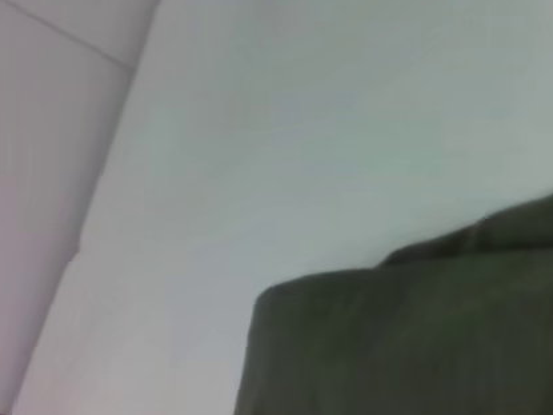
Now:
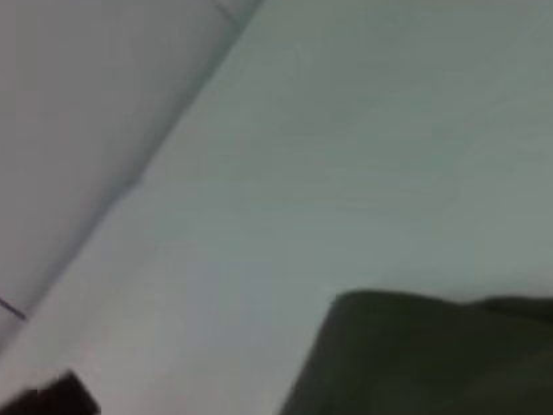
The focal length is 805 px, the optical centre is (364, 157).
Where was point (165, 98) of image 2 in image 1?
[82, 161]
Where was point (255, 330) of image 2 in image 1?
[208, 358]
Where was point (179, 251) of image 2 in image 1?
[127, 306]
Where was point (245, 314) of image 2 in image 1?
[197, 345]
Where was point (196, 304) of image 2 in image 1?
[153, 352]
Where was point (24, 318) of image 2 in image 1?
out of view
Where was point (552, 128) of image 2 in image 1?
[420, 73]
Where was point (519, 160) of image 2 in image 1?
[398, 113]
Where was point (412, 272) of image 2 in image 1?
[330, 253]
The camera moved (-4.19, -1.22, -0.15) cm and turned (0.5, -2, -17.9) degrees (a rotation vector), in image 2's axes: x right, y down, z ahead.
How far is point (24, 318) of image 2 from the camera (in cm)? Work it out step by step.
Match in image 1: out of view, so can't triangulate
Estimated depth ≈ 75.8 cm
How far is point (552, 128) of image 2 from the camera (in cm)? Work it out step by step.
Match in image 1: (420, 73)
Lens distortion: small
With the camera's turn undone = (420, 73) rotated by (-0.5, 2, 17.9) degrees = (470, 105)
Shift in x = 470 − 552 = -82 px
Pixels from centre = 470 − 364 = 106 px
Depth = (focal length × move right − pixels from centre × move ahead) / shift = (805 × (-4.19) − 106 × (-0.15)) / (-82) = (-3372.95 − (-15.9)) / (-82) = -3357.05 / (-82) = 40.9 cm
